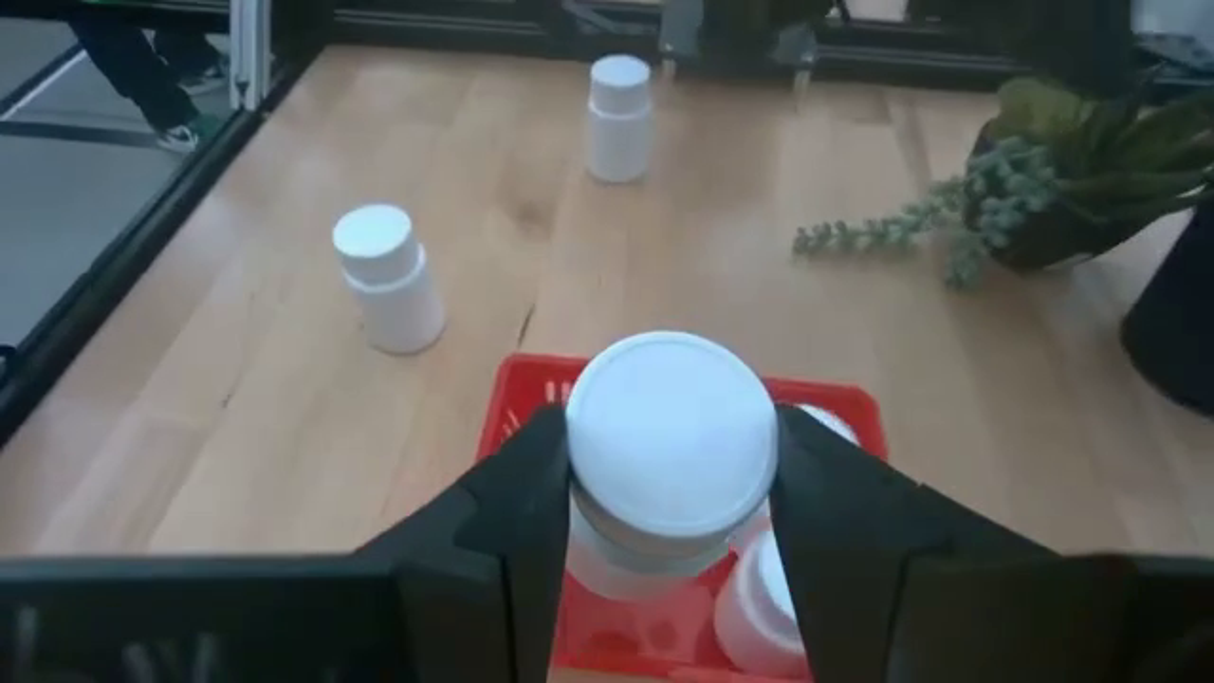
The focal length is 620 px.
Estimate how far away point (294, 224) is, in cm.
38.9
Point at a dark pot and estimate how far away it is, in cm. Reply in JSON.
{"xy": [1169, 321], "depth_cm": 30.5}
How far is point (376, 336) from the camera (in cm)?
31.9
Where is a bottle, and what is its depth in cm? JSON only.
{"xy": [386, 266], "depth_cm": 28.0}
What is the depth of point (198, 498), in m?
0.276
